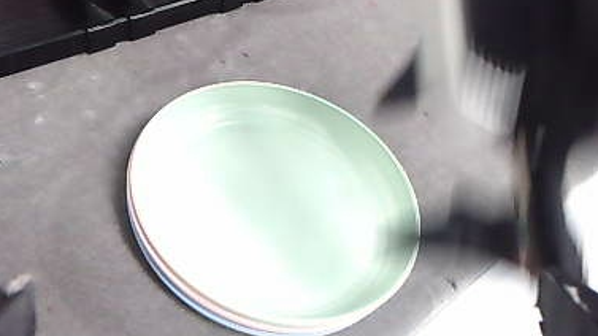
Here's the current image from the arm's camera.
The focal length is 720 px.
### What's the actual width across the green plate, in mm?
about 211 millimetres

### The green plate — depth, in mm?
about 519 millimetres

